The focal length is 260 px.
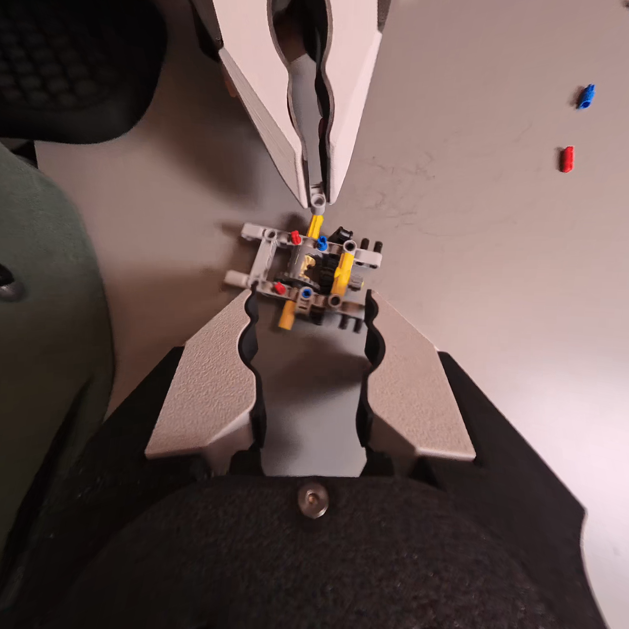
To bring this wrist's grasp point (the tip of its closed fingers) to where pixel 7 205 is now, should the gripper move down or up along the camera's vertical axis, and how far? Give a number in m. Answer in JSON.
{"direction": "up", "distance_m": 0.047}

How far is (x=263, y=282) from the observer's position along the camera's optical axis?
0.155m

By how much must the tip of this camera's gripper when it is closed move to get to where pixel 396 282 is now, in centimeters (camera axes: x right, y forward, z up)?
(5.1, 1.4, 0.5)

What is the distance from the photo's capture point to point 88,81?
181 mm

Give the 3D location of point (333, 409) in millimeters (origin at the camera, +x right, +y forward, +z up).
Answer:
(12, 160, -57)

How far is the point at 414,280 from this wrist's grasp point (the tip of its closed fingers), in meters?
0.064

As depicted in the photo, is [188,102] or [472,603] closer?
[472,603]

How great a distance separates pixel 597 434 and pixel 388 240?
6.28 inches

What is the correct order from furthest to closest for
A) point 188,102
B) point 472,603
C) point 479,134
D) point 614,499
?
point 188,102 → point 479,134 → point 614,499 → point 472,603

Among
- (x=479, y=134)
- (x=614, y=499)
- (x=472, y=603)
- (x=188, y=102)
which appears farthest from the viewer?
(x=188, y=102)

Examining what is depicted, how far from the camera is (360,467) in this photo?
15.4 centimetres

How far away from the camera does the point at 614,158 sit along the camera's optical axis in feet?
0.539

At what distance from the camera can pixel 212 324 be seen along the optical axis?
0.104m

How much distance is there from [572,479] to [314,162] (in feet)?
0.801

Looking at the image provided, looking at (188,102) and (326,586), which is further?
(188,102)

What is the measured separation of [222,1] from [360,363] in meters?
0.168

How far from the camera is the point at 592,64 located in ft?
0.567

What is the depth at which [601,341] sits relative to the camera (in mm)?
152

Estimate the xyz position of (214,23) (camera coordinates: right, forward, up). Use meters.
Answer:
(-0.036, 0.095, 0.105)

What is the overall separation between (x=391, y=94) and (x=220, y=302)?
185mm

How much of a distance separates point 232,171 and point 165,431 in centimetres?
17.7

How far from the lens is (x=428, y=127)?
6.98 inches

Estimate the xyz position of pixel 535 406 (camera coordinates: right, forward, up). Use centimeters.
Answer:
(12.6, 15.1, -5.2)

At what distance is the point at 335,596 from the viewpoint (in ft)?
0.128

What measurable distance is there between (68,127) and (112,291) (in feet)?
0.400

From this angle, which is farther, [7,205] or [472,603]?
[7,205]

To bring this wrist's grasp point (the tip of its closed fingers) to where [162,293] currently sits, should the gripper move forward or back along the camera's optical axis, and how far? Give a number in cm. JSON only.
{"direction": "forward", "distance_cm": 2.5}
